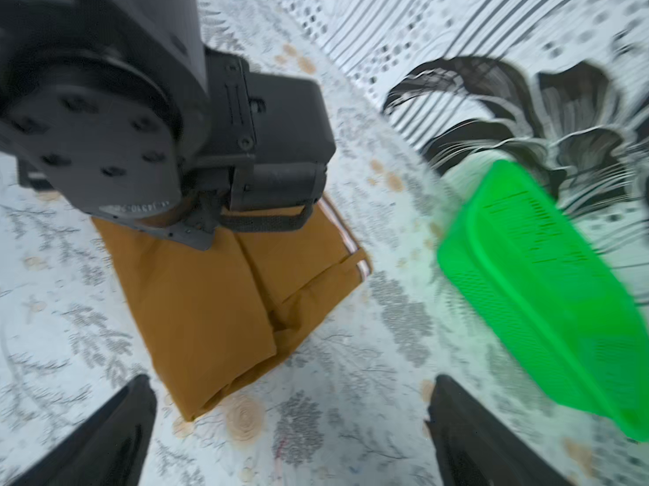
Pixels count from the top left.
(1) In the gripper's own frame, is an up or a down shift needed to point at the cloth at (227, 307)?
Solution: Down
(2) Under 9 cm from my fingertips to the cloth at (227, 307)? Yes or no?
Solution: No
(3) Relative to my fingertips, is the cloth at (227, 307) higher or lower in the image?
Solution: Higher
